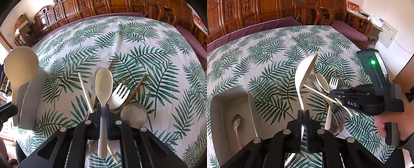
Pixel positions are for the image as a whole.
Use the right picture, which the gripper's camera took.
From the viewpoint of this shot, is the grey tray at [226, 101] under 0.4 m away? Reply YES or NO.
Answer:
YES
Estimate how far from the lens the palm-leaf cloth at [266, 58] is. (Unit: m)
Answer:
about 0.320 m
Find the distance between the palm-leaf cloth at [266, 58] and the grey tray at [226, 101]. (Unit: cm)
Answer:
about 21.0 cm
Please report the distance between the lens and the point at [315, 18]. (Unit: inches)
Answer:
about 27.1 in
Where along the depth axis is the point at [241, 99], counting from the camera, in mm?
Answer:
about 205 mm
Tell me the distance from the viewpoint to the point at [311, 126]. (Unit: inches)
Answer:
about 3.5 in
